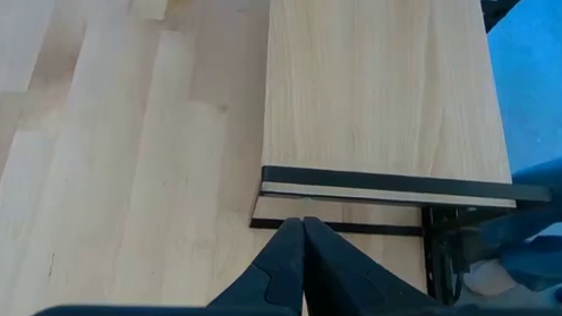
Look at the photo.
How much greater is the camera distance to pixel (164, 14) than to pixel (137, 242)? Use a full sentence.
Pixel (164, 14) sits deeper in the scene than pixel (137, 242), by 104 millimetres.

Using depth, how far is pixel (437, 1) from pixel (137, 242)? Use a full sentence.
The distance separating pixel (437, 1) and pixel (137, 242) is roughly 377 millimetres.

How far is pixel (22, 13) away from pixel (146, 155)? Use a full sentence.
distance from pixel (22, 13) to pixel (146, 155) is roughly 258 millimetres

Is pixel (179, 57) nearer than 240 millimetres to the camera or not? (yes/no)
no

